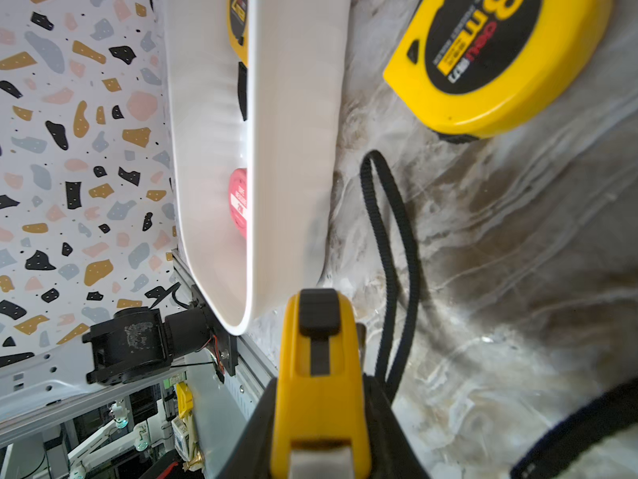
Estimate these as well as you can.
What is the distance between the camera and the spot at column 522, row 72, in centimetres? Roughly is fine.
7 centimetres
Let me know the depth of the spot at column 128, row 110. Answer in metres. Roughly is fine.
0.58 metres
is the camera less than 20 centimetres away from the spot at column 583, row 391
yes
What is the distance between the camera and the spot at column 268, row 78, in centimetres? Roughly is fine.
13 centimetres
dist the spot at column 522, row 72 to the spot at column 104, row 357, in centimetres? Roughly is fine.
46 centimetres
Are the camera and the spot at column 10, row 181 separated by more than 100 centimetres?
no
